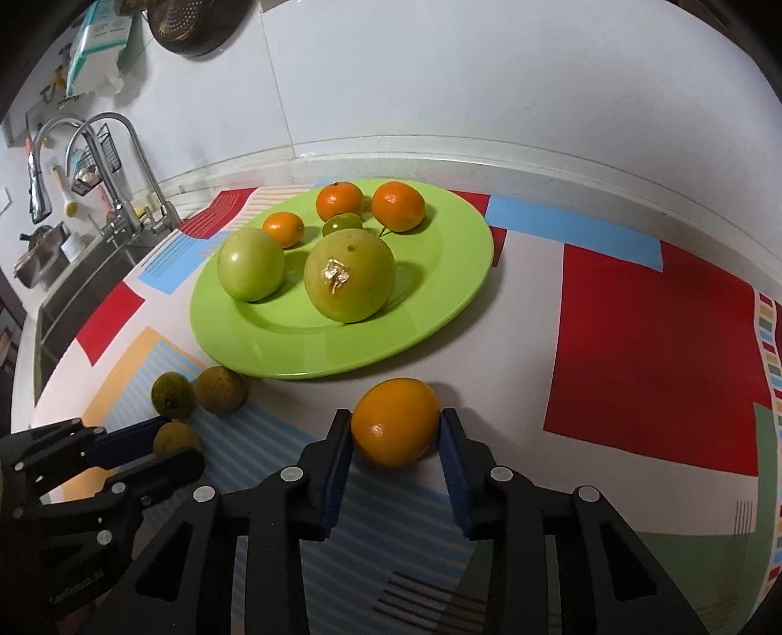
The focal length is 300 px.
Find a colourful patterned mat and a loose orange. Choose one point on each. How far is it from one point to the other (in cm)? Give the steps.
Colourful patterned mat: pixel (650, 352), depth ≈ 13.2 cm
Loose orange: pixel (395, 421), depth ≈ 10.4 cm
Gap in the image plane ≈ 15.4 cm
Depth gap = 13.2 - 10.4 = 2.8 cm
Distance = sqrt(gap in the image plane^2 + depth gap^2) = sqrt(15.4^2 + 2.8^2) = 15.7 cm
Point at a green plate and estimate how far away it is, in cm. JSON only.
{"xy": [440, 303], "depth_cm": 15.2}
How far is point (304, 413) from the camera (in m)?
0.141
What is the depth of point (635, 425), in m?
0.110
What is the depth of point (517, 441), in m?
0.119
